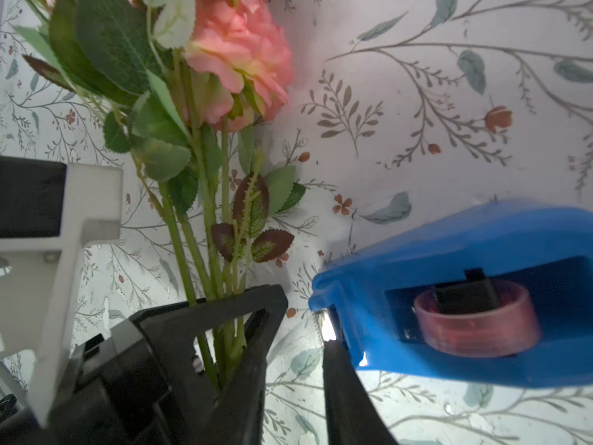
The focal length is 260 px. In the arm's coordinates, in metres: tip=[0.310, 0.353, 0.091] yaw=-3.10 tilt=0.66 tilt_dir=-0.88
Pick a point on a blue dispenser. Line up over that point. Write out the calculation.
Blue dispenser: at (490, 294)
Spot straight below the gripper: (324, 324)
Error right in the picture ≈ 0.062 m
Error up in the picture ≈ 0.023 m
Picture right, in the arm's axes = (cos(yaw), sin(yaw)) = (cos(-3.10), sin(-3.10)) = (-0.999, -0.042)
Picture up, in the arm's axes = (-sin(yaw), cos(yaw)) = (0.042, -0.999)
Move = error right * picture right + error up * picture up = 0.062 * (-0.999, -0.042) + 0.023 * (0.042, -0.999) = (-0.061, -0.026) m
New position = tip + move = (0.310, 0.353) + (-0.061, -0.026) = (0.249, 0.327) m
Length of the move = sqrt((-0.061)^2 + (-0.026)^2) = 0.066 m
Lined up to begin with (within 0.02 m)? 0.066 >= 0.02, so no
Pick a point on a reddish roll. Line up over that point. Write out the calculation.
Reddish roll: at (477, 321)
Spot straight below the gripper: (324, 324)
Error right in the picture ≈ 0.058 m
Error up in the picture ≈ 0.015 m
Picture right, in the arm's axes = (cos(yaw), sin(yaw)) = (cos(-3.10), sin(-3.10)) = (-0.999, -0.042)
Picture up, in the arm's axes = (-sin(yaw), cos(yaw)) = (0.042, -0.999)
Move = error right * picture right + error up * picture up = 0.058 * (-0.999, -0.042) + 0.015 * (0.042, -0.999) = (-0.057, -0.017) m
New position = tip + move = (0.310, 0.353) + (-0.057, -0.017) = (0.253, 0.336) m
Length of the move = sqrt((-0.057)^2 + (-0.017)^2) = 0.059 m
Lined up to begin with (within 0.02 m)? 0.059 >= 0.02, so no
